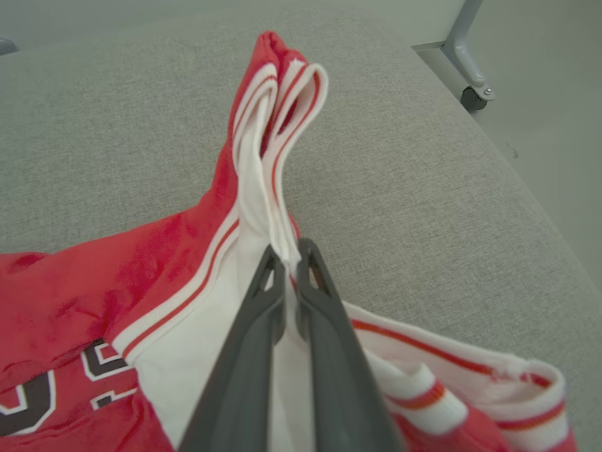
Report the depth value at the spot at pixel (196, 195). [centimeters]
Approx. 20.4 centimeters
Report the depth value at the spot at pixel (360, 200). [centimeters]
Approx. 22.2 centimeters
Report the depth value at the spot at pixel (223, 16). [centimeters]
Approx. 31.1 centimeters
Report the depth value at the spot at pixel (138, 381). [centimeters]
Approx. 15.0 centimeters
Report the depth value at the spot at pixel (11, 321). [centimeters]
Approx. 14.4 centimeters
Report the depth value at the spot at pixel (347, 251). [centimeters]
Approx. 20.3 centimeters
